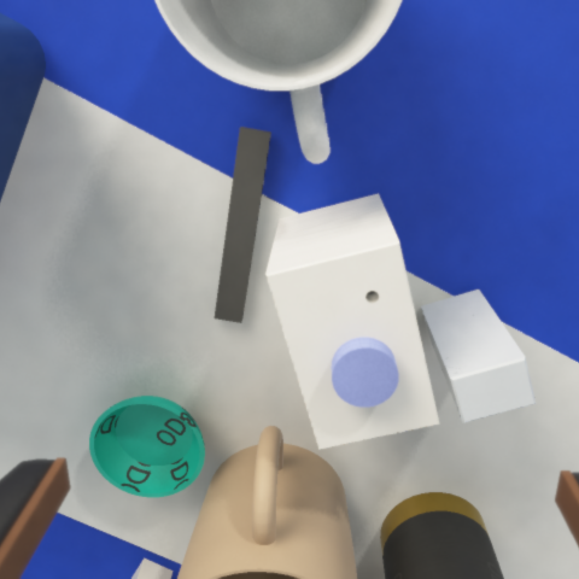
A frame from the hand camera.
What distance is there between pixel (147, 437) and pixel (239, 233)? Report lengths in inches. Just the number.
5
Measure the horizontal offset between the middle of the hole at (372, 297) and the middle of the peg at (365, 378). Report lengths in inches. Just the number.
1
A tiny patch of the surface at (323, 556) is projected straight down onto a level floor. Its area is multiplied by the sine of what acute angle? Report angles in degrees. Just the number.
2
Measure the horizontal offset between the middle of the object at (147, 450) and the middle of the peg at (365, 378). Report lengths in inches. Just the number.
5
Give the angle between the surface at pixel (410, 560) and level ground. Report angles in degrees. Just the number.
90
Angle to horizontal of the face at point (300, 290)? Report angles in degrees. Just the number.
0
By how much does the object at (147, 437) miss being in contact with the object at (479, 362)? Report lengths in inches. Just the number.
5
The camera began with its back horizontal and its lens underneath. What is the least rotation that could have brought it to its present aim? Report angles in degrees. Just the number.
21
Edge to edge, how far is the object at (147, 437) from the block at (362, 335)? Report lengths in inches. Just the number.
3
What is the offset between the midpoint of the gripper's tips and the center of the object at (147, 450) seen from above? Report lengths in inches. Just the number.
5
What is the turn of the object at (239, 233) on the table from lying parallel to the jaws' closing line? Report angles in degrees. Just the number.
81
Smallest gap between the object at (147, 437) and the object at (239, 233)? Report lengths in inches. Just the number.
2
